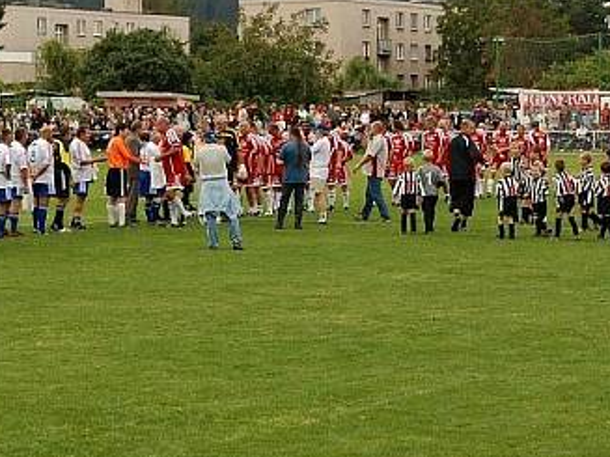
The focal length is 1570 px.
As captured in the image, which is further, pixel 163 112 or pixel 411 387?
pixel 163 112

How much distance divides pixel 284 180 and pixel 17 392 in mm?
15774

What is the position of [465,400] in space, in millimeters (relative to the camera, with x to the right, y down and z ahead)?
(1215, 1301, 12143)

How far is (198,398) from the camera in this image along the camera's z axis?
39.9 ft

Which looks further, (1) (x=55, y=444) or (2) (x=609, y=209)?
(2) (x=609, y=209)

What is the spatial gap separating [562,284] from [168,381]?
313 inches

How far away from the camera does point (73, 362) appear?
45.0ft

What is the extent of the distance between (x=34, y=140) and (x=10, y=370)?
15007mm

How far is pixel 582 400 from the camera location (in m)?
12.2

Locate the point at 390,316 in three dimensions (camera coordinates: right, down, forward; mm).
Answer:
(893, 914, 16618)

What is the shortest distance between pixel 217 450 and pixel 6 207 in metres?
17.2

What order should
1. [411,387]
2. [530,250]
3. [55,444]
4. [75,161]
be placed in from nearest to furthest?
1. [55,444]
2. [411,387]
3. [530,250]
4. [75,161]

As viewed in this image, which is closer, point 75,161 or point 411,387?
point 411,387

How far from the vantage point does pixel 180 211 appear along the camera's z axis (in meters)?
29.5

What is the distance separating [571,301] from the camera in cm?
1790

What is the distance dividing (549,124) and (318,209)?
117ft

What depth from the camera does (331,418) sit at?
11.5 meters

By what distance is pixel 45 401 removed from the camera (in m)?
12.0

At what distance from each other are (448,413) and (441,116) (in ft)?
65.5

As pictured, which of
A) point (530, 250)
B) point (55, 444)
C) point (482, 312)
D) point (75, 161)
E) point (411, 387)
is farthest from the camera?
point (75, 161)

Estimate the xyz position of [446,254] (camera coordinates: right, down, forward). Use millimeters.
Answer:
(2080, 379, 23368)

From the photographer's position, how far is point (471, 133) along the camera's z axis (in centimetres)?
2885

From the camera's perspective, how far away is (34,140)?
1099 inches
